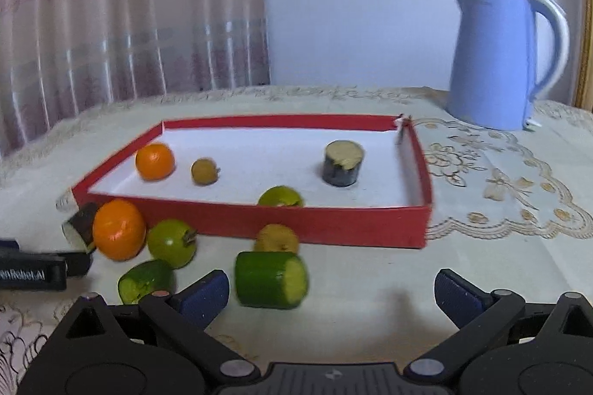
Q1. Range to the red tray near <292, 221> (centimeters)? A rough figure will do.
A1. 21 cm or so.

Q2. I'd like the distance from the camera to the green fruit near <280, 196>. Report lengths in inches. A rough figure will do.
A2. Estimated at 9 in.

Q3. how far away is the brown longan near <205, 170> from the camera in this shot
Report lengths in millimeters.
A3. 284 mm, roughly.

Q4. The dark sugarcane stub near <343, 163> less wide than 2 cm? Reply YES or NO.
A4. NO

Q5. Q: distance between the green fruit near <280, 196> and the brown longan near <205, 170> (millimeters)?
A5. roughly 104 mm

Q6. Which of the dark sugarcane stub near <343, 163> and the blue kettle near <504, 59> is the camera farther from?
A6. The blue kettle is farther.

